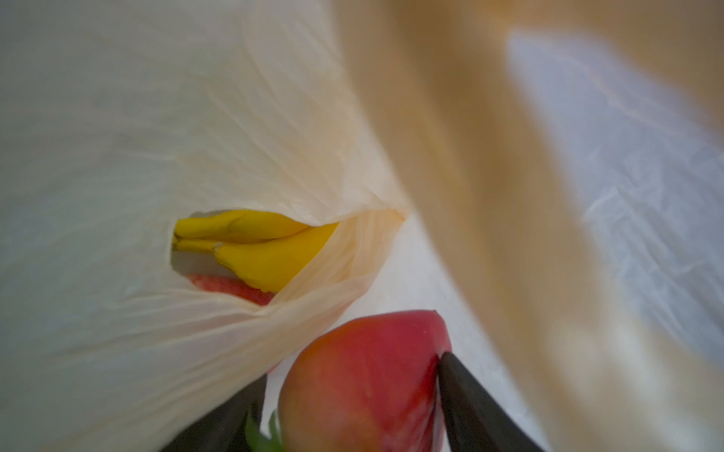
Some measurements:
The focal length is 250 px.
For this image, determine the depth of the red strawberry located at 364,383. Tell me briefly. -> Estimated at 7.6cm.
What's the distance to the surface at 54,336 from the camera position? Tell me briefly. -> About 12.2cm.
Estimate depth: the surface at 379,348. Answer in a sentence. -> It's 8.4cm away.
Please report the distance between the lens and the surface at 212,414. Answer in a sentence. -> I'd estimate 6.6cm.
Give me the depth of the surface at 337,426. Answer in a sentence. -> The depth is 6.9cm.
